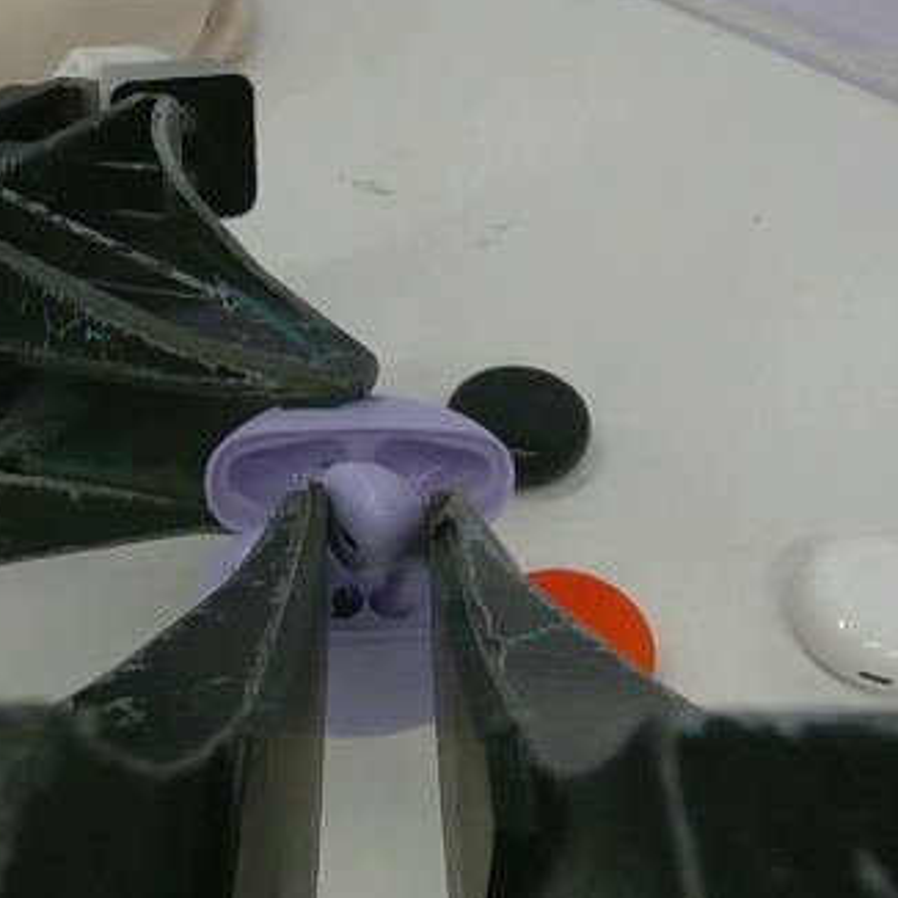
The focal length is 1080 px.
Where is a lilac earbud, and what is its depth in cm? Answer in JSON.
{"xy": [376, 508], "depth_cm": 14.8}
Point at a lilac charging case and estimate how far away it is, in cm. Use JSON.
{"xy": [381, 662], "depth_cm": 16.2}
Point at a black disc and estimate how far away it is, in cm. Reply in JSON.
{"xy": [527, 406], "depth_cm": 36.0}
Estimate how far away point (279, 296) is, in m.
0.188
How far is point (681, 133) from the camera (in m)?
0.533
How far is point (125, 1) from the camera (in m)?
0.486
